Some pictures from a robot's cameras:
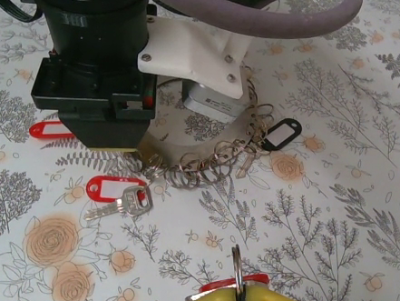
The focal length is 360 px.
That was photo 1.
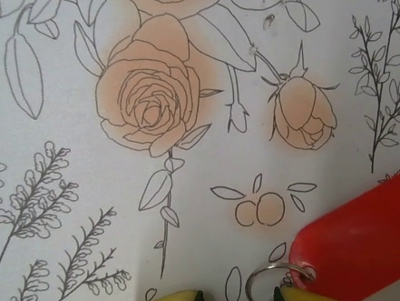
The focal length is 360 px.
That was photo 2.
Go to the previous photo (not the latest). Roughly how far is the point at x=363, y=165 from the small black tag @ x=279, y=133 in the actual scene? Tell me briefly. ~8.4 centimeters
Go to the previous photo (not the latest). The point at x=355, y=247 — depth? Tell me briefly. Somewhere near 27.4 centimeters.
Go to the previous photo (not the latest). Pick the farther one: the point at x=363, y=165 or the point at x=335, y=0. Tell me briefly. The point at x=335, y=0, by depth.
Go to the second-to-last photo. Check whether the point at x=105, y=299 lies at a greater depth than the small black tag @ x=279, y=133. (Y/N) N
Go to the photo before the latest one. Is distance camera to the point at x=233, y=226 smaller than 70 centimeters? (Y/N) Y
